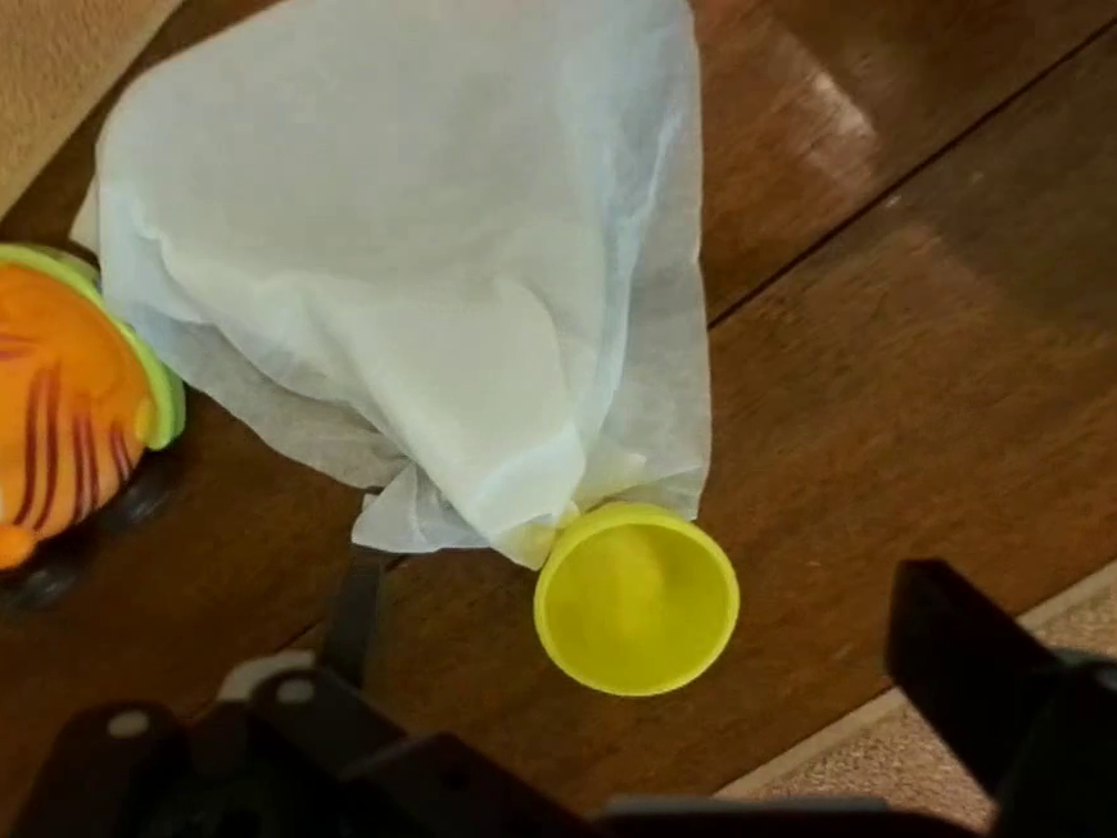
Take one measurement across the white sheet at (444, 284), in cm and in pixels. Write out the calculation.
Physical size ~ 17.5 cm
Endpoints: (102, 284), (702, 284)
Apparent size = 702 - 102 = 600 px
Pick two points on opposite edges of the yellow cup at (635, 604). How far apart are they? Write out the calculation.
Physical size ~ 6.0 cm
Endpoints: (606, 693), (667, 510)
Apparent size = sqrt((667 - 606)**2 + (693 - 510)**2) = 193 px
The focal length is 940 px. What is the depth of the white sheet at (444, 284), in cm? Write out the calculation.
Distance from the camera = focal length * physical size / apparent size = 940 * 17.5 / 600 = 27.4 cm
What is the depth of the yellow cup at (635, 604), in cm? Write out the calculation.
Distance from the camera = focal length * physical size / apparent size = 940 * 6.0 / 193 = 29.2 cm
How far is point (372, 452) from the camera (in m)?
0.301
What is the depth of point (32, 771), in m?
0.348
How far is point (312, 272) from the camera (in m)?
0.273
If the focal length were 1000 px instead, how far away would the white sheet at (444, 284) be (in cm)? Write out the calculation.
Distance from the camera = focal length * physical size / apparent size = 1000 * 17.5 / 600 = 29.2 cm
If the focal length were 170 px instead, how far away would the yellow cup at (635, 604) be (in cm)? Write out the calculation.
Distance from the camera = focal length * physical size / apparent size = 170 * 6.0 / 193 = 5.3 cm
